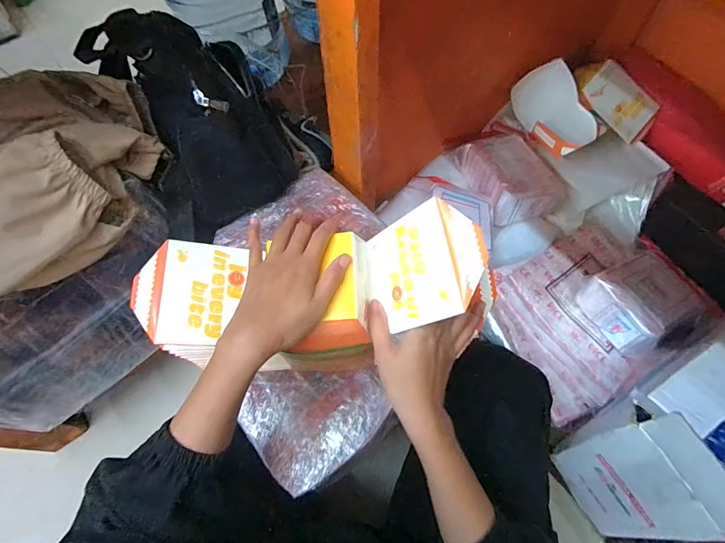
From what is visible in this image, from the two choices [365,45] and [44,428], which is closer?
[365,45]

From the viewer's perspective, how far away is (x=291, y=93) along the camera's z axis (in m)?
1.16

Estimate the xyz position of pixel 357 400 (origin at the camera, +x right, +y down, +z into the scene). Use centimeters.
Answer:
(-0.7, 16.1, 50.4)

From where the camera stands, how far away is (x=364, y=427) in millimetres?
490

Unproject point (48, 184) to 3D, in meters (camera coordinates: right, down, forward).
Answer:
(-0.344, -0.095, 0.442)

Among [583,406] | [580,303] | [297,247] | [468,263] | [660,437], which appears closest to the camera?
[468,263]

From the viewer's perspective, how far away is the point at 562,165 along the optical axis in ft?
2.83

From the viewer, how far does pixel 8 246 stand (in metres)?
0.45

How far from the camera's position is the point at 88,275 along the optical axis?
22.06 inches

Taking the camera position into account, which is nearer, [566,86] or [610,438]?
[610,438]

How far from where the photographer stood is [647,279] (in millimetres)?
688

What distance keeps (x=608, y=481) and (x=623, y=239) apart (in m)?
0.51

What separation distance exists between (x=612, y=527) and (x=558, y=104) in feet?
2.43

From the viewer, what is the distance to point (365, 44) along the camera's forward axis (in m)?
0.46

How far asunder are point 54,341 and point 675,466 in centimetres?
79.7

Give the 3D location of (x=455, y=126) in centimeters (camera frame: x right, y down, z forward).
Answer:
(20.0, -31.2, 86.5)

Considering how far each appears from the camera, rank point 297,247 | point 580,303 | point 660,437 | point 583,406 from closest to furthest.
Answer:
point 297,247, point 660,437, point 583,406, point 580,303

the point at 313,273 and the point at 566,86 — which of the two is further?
the point at 566,86

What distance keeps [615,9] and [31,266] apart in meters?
1.26

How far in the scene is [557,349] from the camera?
0.68 meters

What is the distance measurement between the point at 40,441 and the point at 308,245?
75.7cm

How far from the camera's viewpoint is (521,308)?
702mm

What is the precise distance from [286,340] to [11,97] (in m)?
0.48
